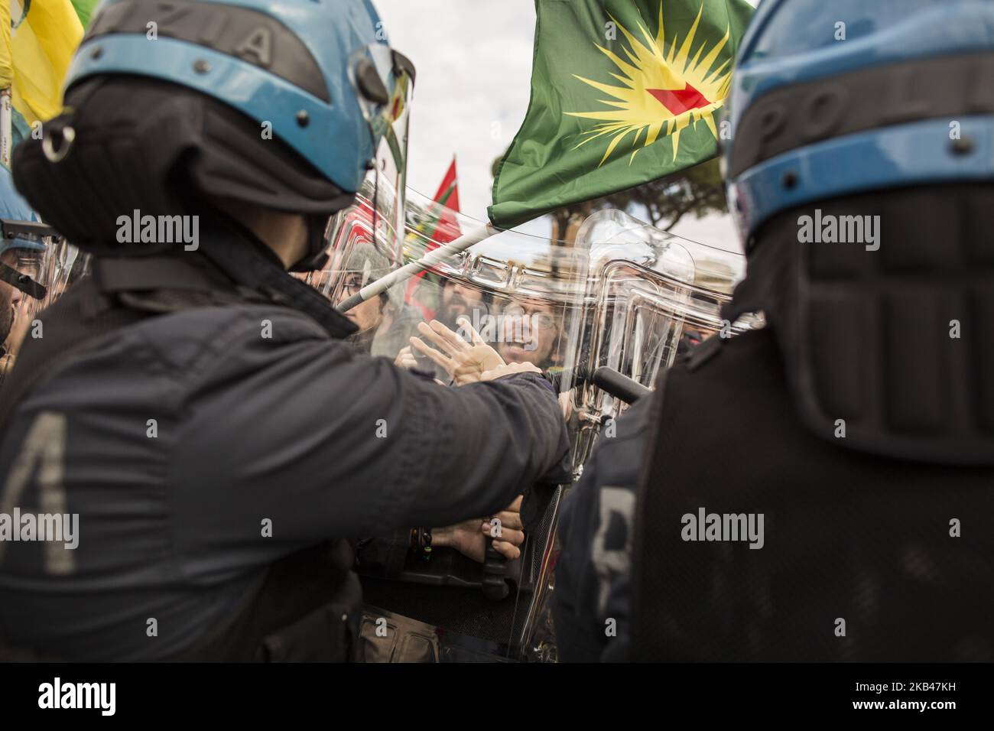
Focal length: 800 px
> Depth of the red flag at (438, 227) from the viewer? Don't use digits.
Three hundred seven centimetres.
